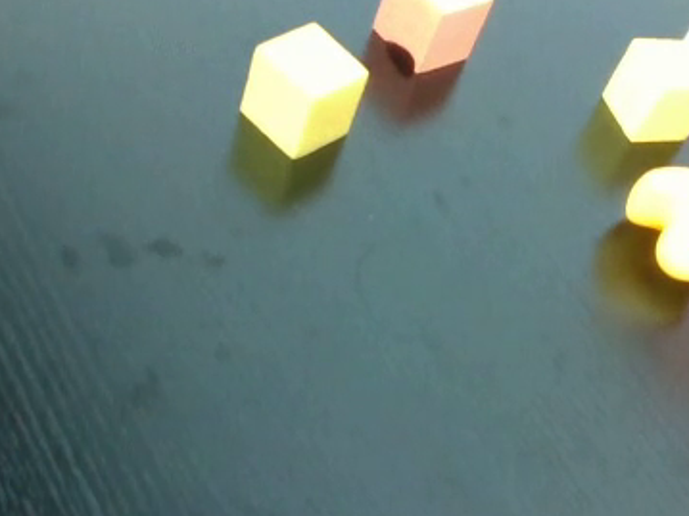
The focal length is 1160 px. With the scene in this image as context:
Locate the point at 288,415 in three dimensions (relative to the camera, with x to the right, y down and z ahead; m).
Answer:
(-0.021, 0.058, 0.426)

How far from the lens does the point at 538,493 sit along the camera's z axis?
43.4cm

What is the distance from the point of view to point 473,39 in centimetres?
60.2

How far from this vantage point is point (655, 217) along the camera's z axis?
0.545 m

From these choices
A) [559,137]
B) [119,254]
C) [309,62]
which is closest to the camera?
[119,254]

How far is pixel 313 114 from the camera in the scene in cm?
50.9

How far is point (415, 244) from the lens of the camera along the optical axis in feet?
1.656

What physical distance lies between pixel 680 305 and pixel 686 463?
0.297 feet

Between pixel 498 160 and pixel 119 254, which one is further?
pixel 498 160

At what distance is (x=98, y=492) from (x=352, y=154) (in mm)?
212

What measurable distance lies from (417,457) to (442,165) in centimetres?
16.5

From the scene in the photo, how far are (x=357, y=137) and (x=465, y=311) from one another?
0.105m

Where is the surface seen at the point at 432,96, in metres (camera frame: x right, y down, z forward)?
(0.043, -0.079, 0.579)

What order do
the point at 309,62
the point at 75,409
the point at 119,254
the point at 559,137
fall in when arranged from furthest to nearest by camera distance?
the point at 559,137, the point at 309,62, the point at 119,254, the point at 75,409

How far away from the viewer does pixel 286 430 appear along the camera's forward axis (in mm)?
421

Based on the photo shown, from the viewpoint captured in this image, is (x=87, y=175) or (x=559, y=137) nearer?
(x=87, y=175)

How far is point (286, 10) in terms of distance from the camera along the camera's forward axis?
0.586 meters

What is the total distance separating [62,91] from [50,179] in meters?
0.052

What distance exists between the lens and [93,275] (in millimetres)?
444

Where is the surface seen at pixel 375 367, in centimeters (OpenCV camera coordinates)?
(1.2, 4.3, 45.3)

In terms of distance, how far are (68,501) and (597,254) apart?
27.4 centimetres

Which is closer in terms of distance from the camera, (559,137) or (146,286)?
(146,286)

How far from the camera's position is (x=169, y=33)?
1.802 feet
